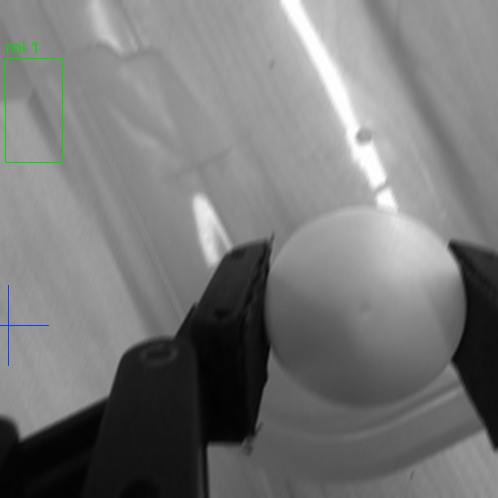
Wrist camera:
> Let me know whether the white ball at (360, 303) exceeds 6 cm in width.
No
